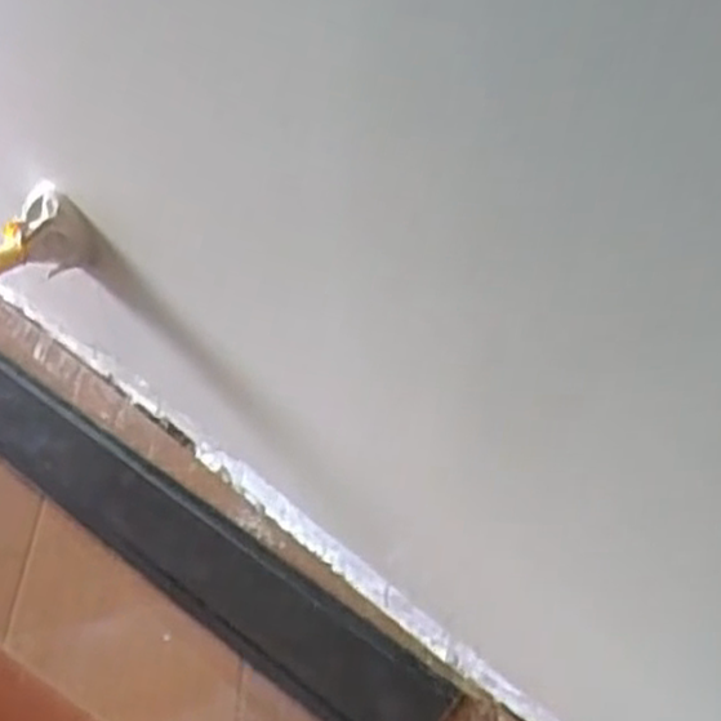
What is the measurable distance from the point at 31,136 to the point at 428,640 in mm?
329

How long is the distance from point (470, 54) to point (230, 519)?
37.6 cm

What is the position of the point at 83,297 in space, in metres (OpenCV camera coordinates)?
(-0.168, -0.038, 0.573)

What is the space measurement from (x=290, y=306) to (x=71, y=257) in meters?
0.16

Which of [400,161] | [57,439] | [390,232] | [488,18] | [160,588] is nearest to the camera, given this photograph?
[488,18]

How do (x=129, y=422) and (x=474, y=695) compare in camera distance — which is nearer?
(x=474, y=695)

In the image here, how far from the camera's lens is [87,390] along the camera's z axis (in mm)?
621

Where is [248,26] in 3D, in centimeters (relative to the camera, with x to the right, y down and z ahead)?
(-3.2, -9.5, 27.4)

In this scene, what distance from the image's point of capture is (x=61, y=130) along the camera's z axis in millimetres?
463

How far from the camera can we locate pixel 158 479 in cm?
56.1

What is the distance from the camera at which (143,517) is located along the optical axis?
0.54m

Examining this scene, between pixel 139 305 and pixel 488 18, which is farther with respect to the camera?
pixel 139 305

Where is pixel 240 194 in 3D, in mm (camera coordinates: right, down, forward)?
(-49, -68, 392)

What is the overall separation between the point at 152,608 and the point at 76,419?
5.61 inches

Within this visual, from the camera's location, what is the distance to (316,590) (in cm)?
50.9

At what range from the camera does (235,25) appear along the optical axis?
0.918 feet

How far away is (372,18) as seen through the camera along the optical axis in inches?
8.46

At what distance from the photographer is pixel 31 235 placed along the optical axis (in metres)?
0.52

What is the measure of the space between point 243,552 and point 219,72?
0.937 ft

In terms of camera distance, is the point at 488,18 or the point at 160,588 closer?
the point at 488,18

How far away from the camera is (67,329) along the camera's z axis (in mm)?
631

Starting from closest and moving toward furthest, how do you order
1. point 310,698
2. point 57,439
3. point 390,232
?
point 390,232
point 310,698
point 57,439

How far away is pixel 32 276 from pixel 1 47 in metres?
0.20
